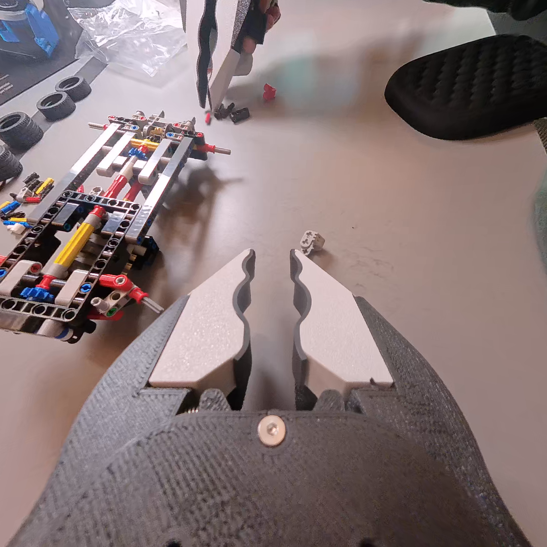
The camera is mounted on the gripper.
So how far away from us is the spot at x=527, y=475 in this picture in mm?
approximately 115 millimeters

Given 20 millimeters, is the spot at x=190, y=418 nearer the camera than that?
no

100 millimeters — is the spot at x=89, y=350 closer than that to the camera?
no

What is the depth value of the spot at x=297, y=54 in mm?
approximately 330 millimeters

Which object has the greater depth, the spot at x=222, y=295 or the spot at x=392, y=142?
the spot at x=392, y=142

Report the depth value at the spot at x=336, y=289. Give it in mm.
approximately 99 millimeters

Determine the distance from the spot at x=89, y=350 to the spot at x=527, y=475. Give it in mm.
approximately 271 millimeters

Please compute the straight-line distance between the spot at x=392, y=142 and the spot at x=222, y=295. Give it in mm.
approximately 241 millimeters

